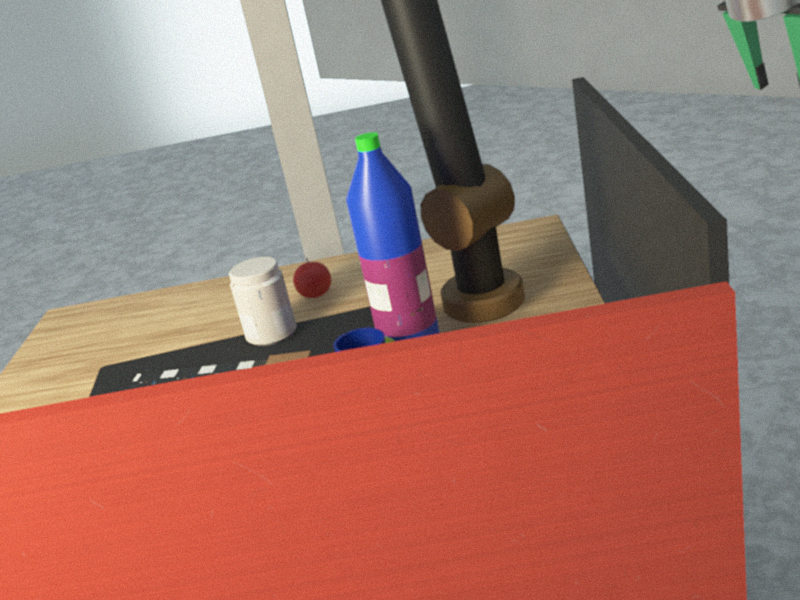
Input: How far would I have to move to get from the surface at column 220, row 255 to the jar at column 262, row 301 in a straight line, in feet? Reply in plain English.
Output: I get 8.2 feet.
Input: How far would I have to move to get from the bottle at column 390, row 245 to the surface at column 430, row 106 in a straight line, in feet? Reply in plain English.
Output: I get 0.7 feet.
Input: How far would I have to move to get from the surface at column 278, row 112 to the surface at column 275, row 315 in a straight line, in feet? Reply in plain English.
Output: I get 4.6 feet.
